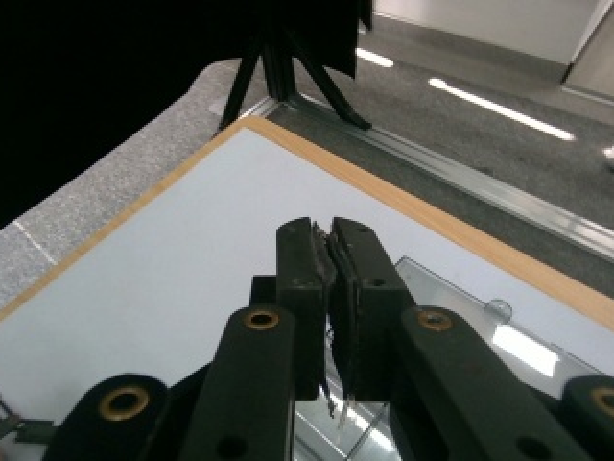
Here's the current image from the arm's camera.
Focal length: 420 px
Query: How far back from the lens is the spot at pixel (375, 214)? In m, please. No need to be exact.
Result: 0.43
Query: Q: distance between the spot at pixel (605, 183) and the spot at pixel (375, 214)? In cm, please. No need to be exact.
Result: 114
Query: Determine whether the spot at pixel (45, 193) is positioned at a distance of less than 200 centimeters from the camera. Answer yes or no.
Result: Yes
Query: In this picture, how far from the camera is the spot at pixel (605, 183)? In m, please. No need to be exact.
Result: 1.25
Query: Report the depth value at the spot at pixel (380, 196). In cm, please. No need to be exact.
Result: 46
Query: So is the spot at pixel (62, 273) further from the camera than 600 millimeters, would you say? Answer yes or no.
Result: No
